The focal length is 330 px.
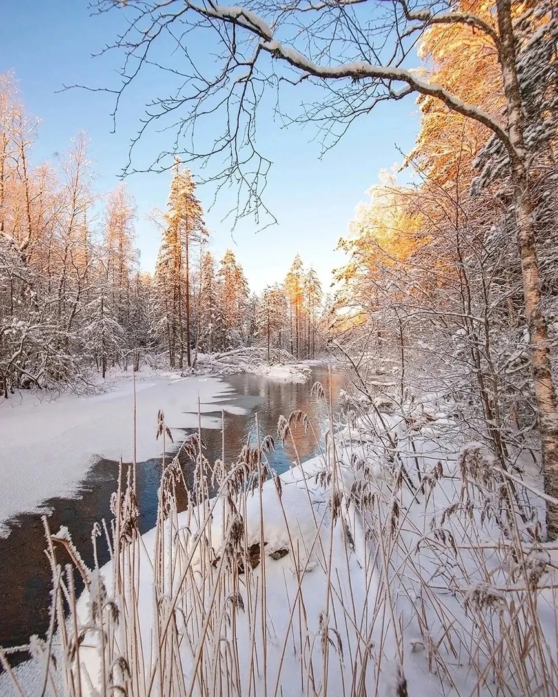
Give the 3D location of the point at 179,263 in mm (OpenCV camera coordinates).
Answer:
(-7279, -6236, 24219)

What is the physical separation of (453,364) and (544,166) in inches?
80.8

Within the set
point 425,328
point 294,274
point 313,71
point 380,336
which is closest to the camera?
point 313,71

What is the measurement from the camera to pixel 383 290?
11.0 feet

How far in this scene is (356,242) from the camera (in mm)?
4832

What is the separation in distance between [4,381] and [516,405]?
13.1 m

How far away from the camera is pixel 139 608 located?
262 cm

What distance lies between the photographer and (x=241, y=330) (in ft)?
149

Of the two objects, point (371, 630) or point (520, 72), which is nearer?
point (371, 630)

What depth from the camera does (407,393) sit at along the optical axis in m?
4.49

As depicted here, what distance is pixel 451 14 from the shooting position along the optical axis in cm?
250

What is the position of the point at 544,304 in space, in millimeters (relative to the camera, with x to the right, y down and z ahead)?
(2447, -408, 3045)

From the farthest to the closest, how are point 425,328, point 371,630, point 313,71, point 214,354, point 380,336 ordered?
point 214,354, point 380,336, point 425,328, point 313,71, point 371,630

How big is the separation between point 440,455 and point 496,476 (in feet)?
7.97

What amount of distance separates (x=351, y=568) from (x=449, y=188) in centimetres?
425

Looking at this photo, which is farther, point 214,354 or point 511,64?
point 214,354

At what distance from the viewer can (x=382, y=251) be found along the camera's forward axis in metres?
3.58

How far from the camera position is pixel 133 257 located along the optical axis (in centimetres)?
2570

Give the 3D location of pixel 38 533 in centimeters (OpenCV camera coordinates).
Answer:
(-307, 236, 421)

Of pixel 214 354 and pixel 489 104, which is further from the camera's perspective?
pixel 214 354

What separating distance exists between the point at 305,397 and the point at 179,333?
1415cm

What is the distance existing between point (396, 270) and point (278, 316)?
33151 millimetres

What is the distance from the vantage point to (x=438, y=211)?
3.89 m
